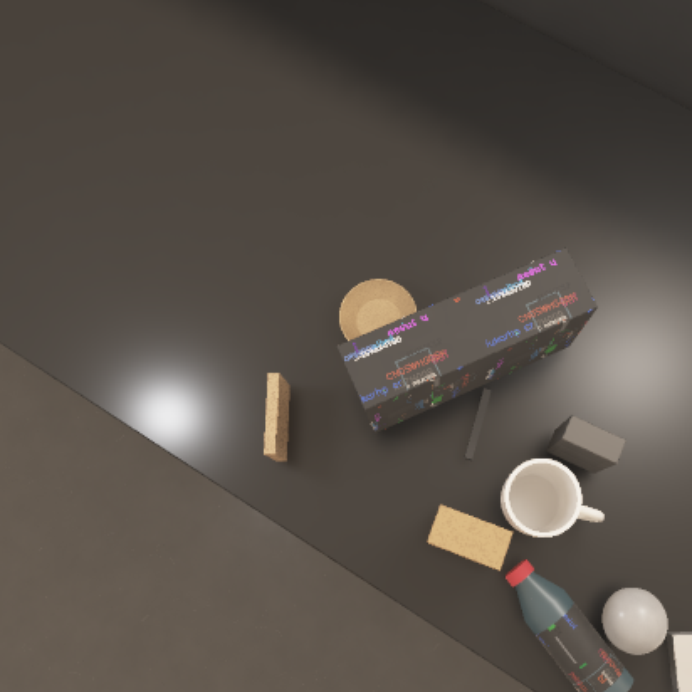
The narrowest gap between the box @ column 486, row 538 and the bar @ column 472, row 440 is 0.063 m.
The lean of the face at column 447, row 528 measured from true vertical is 90 deg.
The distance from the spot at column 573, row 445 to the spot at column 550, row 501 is 0.109 m.
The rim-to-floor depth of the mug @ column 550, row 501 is 0.084 m.
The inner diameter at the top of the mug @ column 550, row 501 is 0.070 m.
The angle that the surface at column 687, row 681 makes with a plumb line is 89 deg.
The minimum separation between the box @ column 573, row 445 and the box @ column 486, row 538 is 0.105 m.
